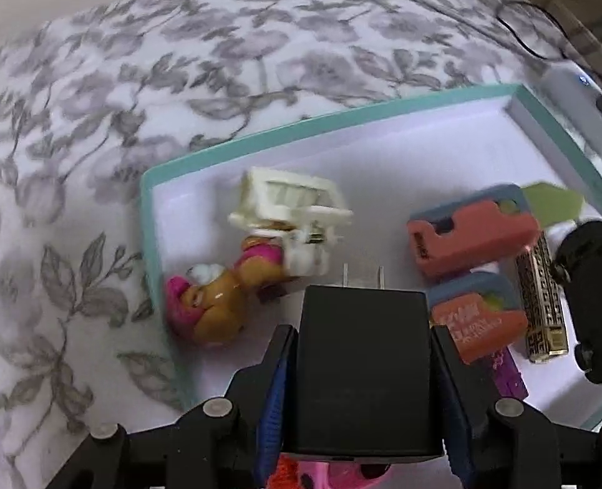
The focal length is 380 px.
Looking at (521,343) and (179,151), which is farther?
(179,151)

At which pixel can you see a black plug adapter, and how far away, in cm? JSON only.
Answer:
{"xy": [364, 372], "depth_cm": 9.8}

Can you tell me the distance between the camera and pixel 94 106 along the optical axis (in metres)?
0.271

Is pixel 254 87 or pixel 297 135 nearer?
pixel 297 135

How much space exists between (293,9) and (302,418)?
0.380 metres

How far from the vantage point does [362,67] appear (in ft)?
0.957

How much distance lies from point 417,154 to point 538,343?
0.145 meters

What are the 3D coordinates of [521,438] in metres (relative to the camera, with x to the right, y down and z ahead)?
(0.043, 0.040, 0.060)

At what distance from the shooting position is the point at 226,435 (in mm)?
74

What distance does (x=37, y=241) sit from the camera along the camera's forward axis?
219 millimetres

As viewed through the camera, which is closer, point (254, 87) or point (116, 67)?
point (254, 87)

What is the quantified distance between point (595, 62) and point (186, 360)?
0.567 m

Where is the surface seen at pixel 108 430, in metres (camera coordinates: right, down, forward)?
(-0.045, 0.041, 0.071)

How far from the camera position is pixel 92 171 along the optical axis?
0.244 metres

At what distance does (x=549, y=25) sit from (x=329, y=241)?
1.566 feet

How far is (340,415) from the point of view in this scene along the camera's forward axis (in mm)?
92

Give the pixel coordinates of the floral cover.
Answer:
(17, 184)

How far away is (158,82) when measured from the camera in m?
0.284

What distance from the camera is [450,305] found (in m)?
0.167
